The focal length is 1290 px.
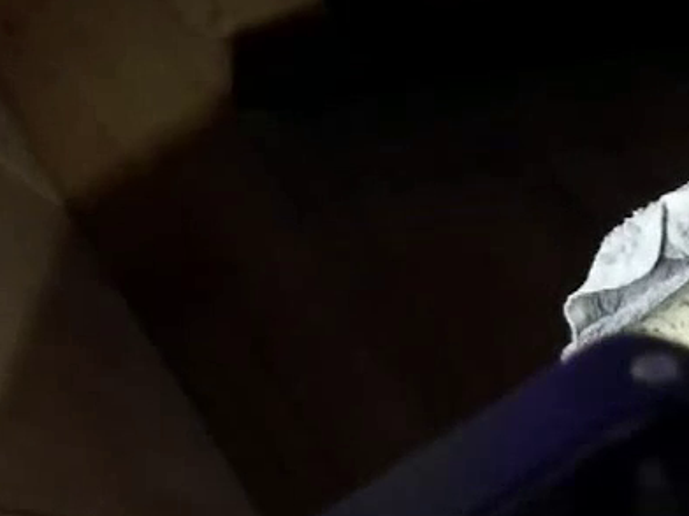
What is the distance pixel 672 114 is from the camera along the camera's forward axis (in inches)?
47.75

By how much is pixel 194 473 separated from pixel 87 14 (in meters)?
0.588

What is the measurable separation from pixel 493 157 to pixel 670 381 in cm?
115.4

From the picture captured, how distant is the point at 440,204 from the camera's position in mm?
1261

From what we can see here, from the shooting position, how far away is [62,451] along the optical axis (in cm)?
82.3

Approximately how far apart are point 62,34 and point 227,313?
1.232ft

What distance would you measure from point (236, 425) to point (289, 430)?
5.0cm

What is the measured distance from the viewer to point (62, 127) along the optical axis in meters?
1.407

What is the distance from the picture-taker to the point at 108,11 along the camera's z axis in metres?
1.440

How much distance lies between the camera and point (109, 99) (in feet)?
4.604

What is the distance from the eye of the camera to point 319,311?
1.263 meters

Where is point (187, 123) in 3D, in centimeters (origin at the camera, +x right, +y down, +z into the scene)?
(-15.3, -13.8, 136.9)

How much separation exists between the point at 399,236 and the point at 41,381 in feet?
1.508

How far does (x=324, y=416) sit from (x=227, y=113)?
1.101ft

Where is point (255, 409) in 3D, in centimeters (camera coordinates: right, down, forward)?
(-7.6, 13.9, 125.1)

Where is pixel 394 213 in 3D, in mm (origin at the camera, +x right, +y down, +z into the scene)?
(50, -44, 1273)

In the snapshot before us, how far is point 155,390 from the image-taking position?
117.0 cm

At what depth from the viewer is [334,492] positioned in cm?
120.4

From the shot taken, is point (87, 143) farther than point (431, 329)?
Yes
